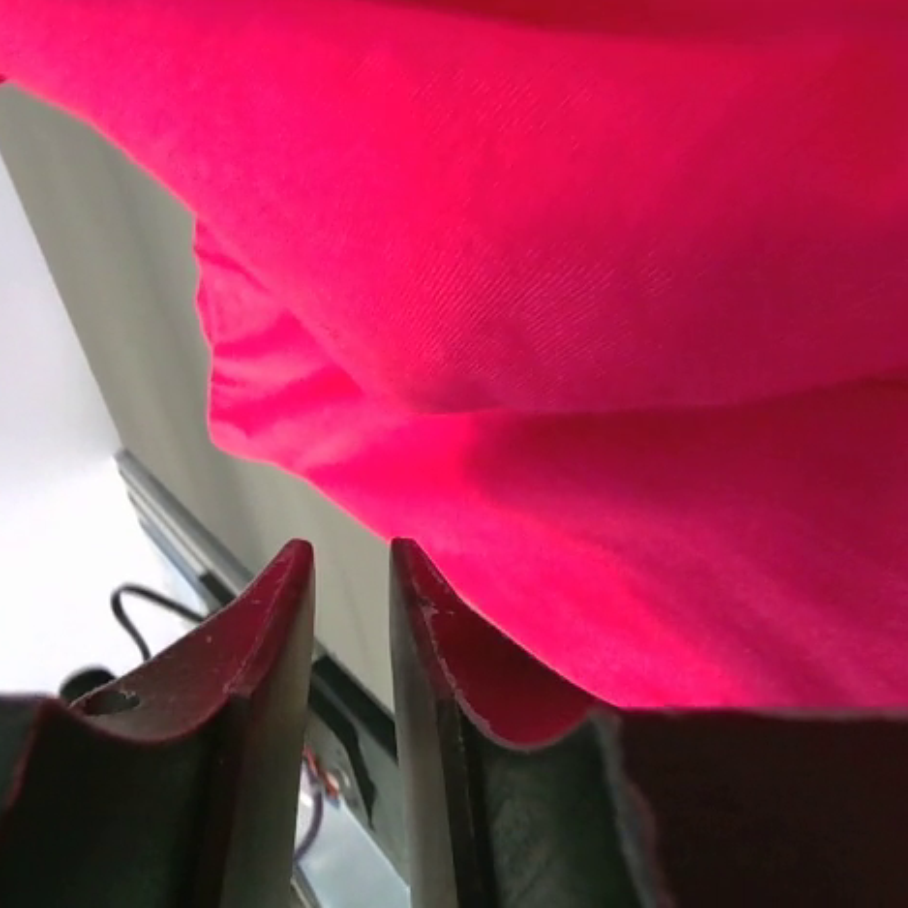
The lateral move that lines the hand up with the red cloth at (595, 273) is 31 mm to the right.
